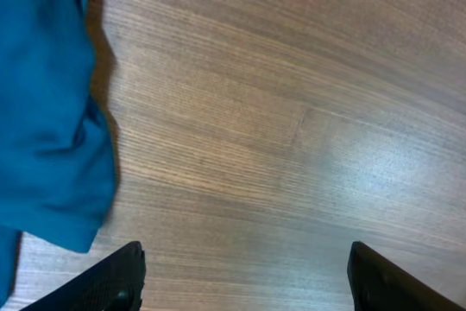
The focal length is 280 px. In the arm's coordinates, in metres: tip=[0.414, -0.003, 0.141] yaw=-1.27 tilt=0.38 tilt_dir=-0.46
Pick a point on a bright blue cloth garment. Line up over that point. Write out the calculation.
Bright blue cloth garment: pixel (44, 180)
Where the gripper would land: (201, 163)
Error right in the image ≈ -0.108 m
Error up in the image ≈ -0.001 m
Image right, in the arm's axes = (cos(yaw), sin(yaw)) = (cos(-1.27), sin(-1.27)) = (0.296, -0.955)
Image up, in the arm's axes = (-sin(yaw), cos(yaw)) = (0.955, 0.296)
Move = error right * image right + error up * image up = -0.108 * (0.296, -0.955) + (-0.001) * (0.955, 0.296) = (-0.033, 0.103) m
New position = tip + move = (0.414, -0.003) + (-0.033, 0.103) = (0.381, 0.100) m
Length of the move = sqrt((-0.033)^2 + 0.103^2) = 0.108 m
Lined up before the move (within 0.02 m)? 0.108 >= 0.02, so no
